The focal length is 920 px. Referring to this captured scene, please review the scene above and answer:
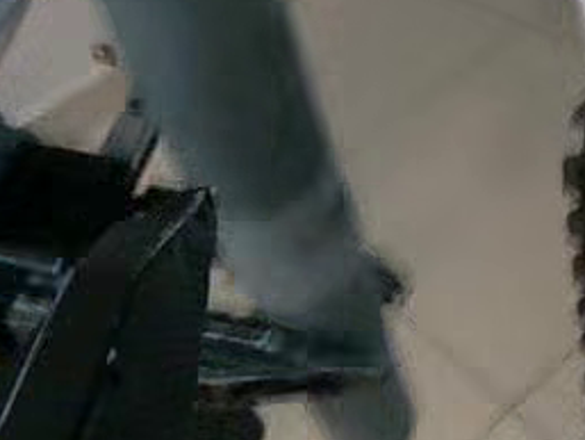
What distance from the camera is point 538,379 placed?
96.7 cm

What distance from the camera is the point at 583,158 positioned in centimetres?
52.3

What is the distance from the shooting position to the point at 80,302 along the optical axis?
0.280 ft

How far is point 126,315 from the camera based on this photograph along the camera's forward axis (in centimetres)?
8.3

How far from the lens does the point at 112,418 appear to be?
0.08m
